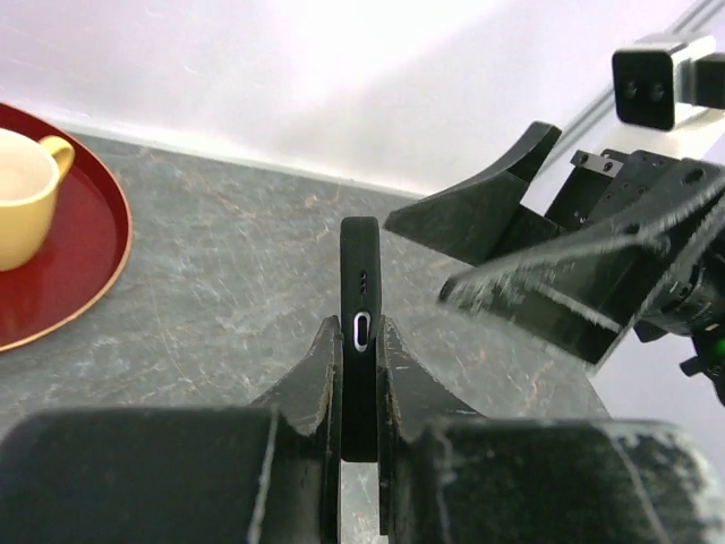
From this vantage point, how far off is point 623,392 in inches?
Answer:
From the lens, point 623,392 is about 31.9 inches away.
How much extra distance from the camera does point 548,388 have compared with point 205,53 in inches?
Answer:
Point 548,388 is more remote from the camera than point 205,53 by 8.3 inches.
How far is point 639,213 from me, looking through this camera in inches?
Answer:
Seen from the camera, point 639,213 lies at a depth of 7.4 inches.
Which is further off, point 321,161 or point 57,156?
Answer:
Between point 321,161 and point 57,156, the object deeper in the scene is point 321,161.
